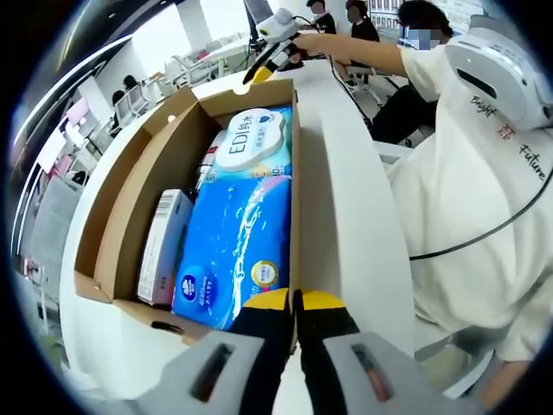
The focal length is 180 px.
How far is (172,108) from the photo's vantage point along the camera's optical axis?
228mm

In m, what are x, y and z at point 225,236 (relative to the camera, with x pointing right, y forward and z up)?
(-0.049, 0.137, -0.019)

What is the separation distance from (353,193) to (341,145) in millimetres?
86

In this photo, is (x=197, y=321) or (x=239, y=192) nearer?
(x=197, y=321)

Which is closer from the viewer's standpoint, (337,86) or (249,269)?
(249,269)

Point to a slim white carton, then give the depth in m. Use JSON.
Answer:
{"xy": [164, 246], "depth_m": 0.138}

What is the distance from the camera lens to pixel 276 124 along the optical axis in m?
0.191

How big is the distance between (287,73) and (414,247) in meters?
0.558

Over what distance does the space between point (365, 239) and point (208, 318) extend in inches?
6.41

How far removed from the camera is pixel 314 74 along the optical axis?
414 mm

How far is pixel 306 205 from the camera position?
20.8 centimetres

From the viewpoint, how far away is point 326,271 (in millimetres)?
169

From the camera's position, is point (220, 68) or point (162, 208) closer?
point (162, 208)

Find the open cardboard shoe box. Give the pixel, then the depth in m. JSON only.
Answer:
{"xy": [151, 174], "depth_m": 0.153}

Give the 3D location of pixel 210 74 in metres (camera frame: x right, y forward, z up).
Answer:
(-0.796, 1.350, 1.403)

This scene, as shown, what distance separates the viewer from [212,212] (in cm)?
15.1

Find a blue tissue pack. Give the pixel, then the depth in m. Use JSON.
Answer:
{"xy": [234, 242], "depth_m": 0.133}

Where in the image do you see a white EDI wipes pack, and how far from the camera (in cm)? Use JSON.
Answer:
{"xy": [252, 143], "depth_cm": 18.0}

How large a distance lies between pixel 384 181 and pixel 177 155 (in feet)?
0.877

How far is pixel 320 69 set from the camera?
17.28 inches

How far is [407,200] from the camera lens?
205 millimetres
